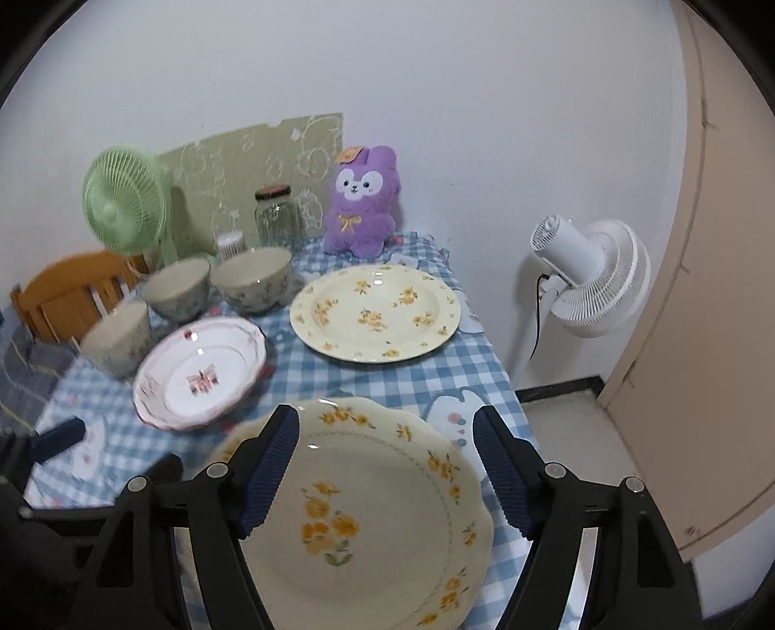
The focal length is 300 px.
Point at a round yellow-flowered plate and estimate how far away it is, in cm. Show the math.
Pixel: (364, 313)
Edge pixels: (290, 314), (460, 314)
Apparent size = 460 - 290 = 170 px
Actual size ≈ 20.1 cm
Depth = focal length * actual size / apparent size = 300 * 20.1 / 170 = 35.5 cm
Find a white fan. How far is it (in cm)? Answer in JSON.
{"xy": [598, 287], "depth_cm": 48.9}
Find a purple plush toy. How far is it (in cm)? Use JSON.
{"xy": [359, 222], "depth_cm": 50.3}
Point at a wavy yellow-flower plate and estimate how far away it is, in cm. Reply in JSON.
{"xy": [375, 534], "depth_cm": 17.4}
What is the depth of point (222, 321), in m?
0.344
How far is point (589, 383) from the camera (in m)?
1.124
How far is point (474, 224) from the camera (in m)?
0.644
